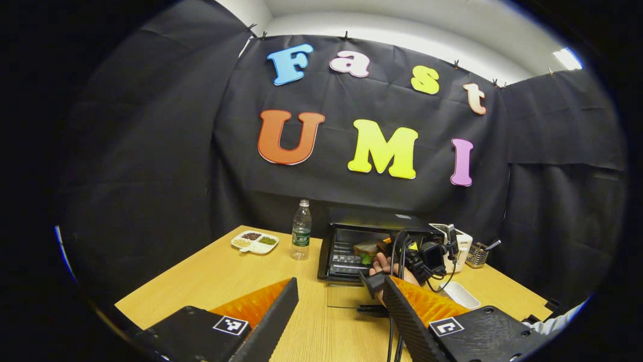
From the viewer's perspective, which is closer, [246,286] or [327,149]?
[246,286]

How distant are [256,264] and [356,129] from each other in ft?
2.47

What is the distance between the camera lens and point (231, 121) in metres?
0.83

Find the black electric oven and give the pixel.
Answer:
[347, 241]

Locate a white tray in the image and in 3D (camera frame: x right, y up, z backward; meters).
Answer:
[462, 293], at (0.349, -0.317, -0.308)

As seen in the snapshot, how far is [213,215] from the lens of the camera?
0.83 m

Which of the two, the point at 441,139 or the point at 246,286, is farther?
the point at 441,139

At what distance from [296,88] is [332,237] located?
814mm

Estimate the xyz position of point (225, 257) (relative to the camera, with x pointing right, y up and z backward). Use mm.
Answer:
(-298, -249, -487)

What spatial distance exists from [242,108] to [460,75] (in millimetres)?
1356

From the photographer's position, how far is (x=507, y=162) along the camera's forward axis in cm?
74.5

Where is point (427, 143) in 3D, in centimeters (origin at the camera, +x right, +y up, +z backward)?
(53.1, 23.1, -86.2)

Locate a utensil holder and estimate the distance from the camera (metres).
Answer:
(477, 255), 0.478 metres

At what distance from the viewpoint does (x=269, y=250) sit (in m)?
0.57

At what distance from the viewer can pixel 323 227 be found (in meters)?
0.84

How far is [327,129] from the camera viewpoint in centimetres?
86.5

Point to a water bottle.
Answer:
(301, 229)

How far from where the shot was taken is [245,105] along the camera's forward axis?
0.84 m

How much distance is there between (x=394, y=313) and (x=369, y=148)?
83.7 cm

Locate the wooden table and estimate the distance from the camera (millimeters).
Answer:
(202, 284), 330 millimeters

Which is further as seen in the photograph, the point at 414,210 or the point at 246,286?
the point at 414,210

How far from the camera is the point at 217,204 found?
33.26 inches
